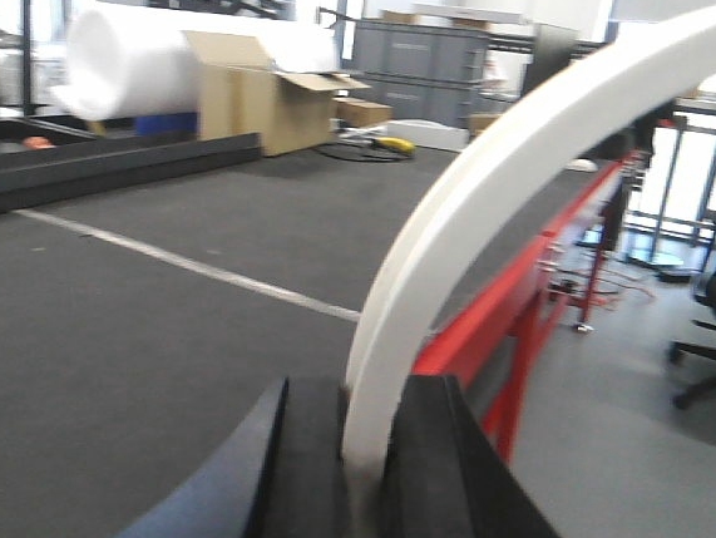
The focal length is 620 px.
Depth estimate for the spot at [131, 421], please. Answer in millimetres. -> Roughly 638 millimetres.
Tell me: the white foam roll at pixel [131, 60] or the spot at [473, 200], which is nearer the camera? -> The spot at [473, 200].
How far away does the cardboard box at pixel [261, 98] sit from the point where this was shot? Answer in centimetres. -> Roughly 165.0 centimetres.
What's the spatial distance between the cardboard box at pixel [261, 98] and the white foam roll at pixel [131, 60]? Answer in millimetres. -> Roughly 373 millimetres.
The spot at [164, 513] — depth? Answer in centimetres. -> Roughly 8.1 centimetres.
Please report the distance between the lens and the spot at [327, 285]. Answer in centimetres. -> Roughly 100.7 centimetres.
